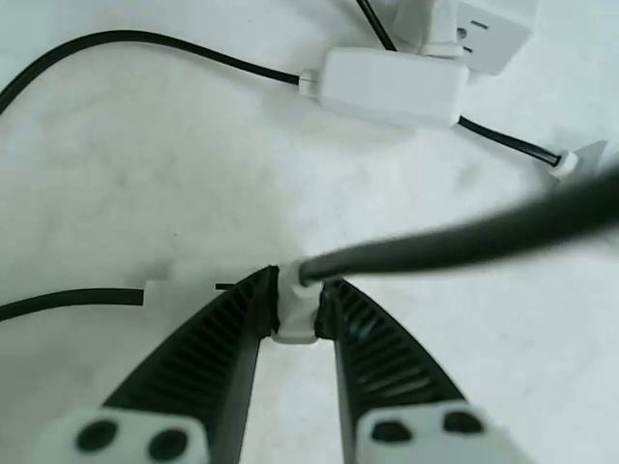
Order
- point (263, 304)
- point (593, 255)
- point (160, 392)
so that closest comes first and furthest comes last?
point (160, 392)
point (263, 304)
point (593, 255)

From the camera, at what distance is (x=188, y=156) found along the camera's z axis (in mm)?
166

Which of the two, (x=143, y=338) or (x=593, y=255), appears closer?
(x=143, y=338)

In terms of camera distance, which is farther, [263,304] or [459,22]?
[459,22]

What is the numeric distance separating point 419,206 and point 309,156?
47 millimetres

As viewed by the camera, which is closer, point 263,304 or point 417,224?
point 263,304

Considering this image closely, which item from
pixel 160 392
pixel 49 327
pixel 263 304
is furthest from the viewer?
pixel 49 327

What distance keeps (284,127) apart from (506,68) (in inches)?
3.81

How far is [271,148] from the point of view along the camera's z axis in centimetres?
16.8

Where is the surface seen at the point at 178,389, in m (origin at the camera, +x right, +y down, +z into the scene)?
(-0.025, 0.032, 0.087)

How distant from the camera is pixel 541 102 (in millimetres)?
184

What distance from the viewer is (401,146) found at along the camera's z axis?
0.571ft

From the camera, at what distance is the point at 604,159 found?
6.44 inches

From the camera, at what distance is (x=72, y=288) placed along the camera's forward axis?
0.153m

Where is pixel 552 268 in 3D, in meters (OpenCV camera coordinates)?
(0.100, 0.017, 0.177)

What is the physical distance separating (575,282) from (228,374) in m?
0.151

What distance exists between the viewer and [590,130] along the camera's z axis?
18.6cm

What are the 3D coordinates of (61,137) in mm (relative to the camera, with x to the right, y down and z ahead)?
(-89, -33, 162)

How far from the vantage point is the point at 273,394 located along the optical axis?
0.157 metres

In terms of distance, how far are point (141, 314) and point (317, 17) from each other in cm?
13.2

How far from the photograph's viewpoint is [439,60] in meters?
0.137

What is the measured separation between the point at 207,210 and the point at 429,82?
3.51 inches
